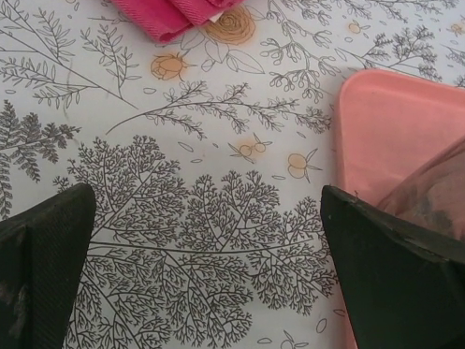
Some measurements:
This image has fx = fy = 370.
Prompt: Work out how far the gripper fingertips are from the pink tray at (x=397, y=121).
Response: About 15.0 centimeters.

